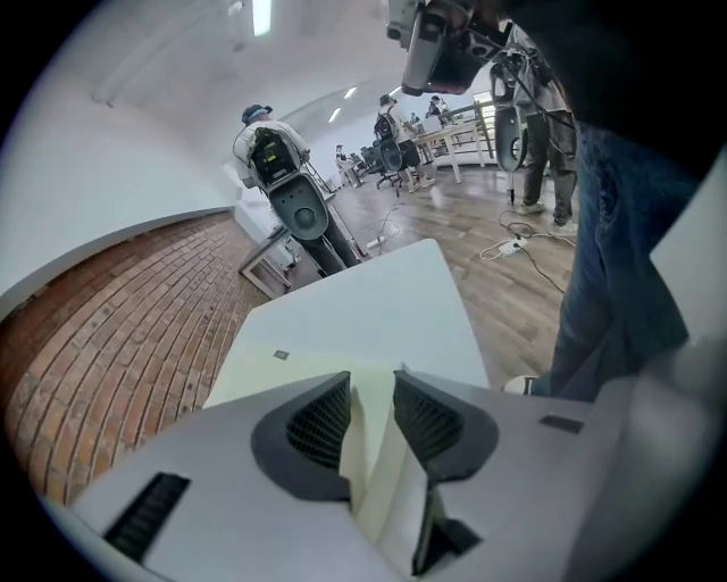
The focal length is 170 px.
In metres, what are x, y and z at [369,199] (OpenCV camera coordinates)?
(0.060, -2.041, 3.578)

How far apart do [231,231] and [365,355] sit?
2.557 metres

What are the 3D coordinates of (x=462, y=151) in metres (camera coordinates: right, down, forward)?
(1.831, -2.656, 2.492)

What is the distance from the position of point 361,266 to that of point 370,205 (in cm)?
330.7

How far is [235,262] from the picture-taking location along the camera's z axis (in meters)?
1.529

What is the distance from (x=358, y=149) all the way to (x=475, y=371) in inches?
236.24

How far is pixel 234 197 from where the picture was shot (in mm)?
2210

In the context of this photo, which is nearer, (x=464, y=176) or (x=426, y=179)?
(x=464, y=176)

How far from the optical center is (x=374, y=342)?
0.224 m

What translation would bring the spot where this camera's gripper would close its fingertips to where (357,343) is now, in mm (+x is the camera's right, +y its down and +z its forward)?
(-22, 22, 126)

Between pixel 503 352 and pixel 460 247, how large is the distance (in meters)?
0.906

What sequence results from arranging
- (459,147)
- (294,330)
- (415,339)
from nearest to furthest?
1. (415,339)
2. (294,330)
3. (459,147)

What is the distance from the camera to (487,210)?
140.7 centimetres

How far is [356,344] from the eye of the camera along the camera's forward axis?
236 mm

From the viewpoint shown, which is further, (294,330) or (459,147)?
(459,147)

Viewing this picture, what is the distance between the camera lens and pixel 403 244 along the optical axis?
1755 mm

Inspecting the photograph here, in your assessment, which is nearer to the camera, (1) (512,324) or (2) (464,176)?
(1) (512,324)

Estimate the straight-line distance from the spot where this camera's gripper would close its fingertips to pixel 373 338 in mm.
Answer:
120

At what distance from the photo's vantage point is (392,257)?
12.84 inches

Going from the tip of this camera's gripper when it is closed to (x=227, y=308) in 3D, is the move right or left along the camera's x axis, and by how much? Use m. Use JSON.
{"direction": "left", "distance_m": 1.015}

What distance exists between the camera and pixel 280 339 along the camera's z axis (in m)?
0.334

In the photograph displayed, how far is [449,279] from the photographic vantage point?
0.750 feet

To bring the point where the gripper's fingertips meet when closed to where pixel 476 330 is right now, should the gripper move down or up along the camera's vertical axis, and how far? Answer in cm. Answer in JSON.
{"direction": "down", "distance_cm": 16.3}

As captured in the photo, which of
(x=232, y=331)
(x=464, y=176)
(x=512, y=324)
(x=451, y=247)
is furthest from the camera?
(x=464, y=176)

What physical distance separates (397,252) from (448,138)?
2.773 metres

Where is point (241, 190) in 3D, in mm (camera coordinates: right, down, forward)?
(-2158, -1721, 2310)

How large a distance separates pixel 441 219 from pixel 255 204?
3.298m
